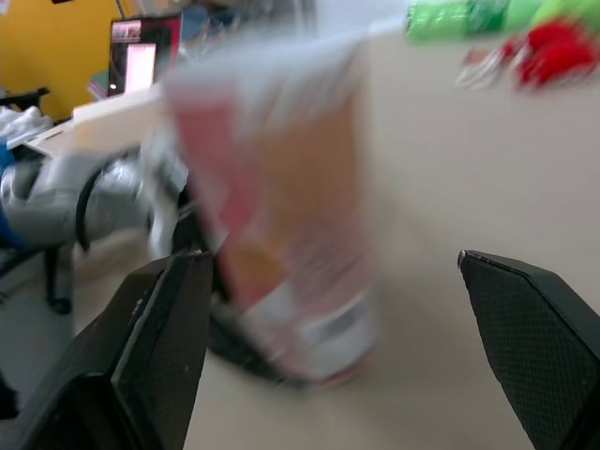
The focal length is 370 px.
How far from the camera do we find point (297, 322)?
0.482 ft

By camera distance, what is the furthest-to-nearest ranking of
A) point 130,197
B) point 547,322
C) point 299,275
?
1. point 130,197
2. point 299,275
3. point 547,322

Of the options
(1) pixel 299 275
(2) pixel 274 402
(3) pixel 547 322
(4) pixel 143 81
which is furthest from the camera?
(4) pixel 143 81

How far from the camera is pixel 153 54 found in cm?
80.6

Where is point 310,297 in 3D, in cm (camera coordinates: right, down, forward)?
(0.3, 2.8, 13.9)

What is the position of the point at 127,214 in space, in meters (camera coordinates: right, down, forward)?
(-0.135, -0.008, 0.281)

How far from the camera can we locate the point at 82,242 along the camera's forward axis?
0.927ft

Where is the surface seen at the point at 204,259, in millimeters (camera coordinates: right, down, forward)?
(-25, 9, 92)

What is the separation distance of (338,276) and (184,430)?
0.08 meters

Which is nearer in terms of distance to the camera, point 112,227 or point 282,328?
point 282,328

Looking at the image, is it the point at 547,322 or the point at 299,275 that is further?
the point at 299,275

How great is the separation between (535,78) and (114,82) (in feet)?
2.88

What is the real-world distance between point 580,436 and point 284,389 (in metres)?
0.14

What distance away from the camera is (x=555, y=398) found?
6.5 centimetres

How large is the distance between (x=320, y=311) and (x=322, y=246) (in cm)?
3.3

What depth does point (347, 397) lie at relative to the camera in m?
0.17

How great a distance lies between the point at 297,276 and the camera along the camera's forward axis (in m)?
0.13

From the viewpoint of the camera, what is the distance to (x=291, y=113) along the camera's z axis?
0.10m

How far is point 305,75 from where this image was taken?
0.09 meters

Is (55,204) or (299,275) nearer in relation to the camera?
(299,275)

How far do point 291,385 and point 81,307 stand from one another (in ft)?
0.63

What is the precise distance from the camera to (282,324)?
149mm
